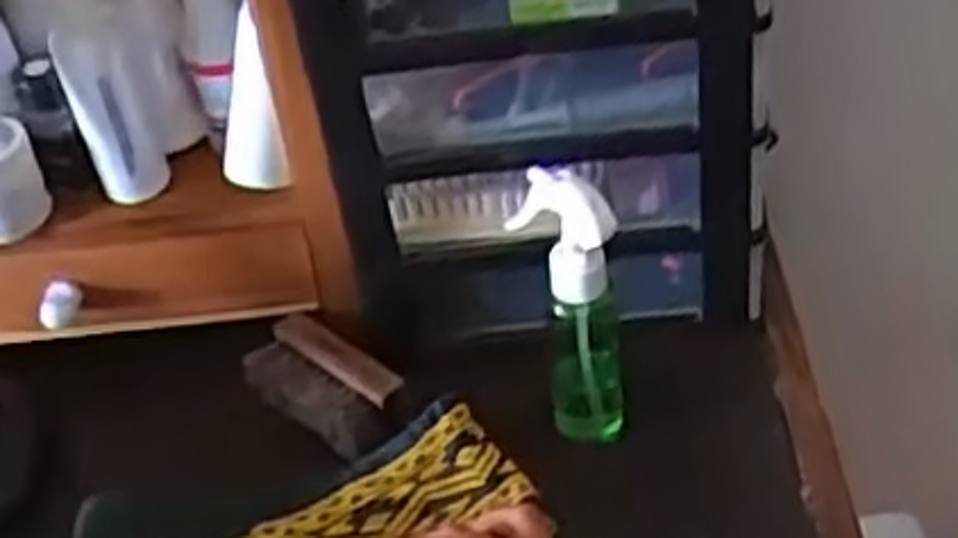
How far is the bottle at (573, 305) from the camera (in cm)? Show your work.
Edge pixels: (557, 169), (571, 439)
True size across the line of sight ≈ 13.6 cm
Size in the image = sqrt((571 - 557)^2 + (439 - 169)^2) = 270 px
Focal length ≈ 1350 px
Depth = focal length * true size / size in the image = 1350 * 13.6 / 270 = 68.0 cm
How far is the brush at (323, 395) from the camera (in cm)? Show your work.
Edge pixels: (262, 345), (385, 436)
True size across the line of sight ≈ 8.3 cm
Size in the image = sqrt((385 - 262)^2 + (436 - 345)^2) = 153 px
Depth = focal length * true size / size in the image = 1350 * 8.3 / 153 = 73.2 cm
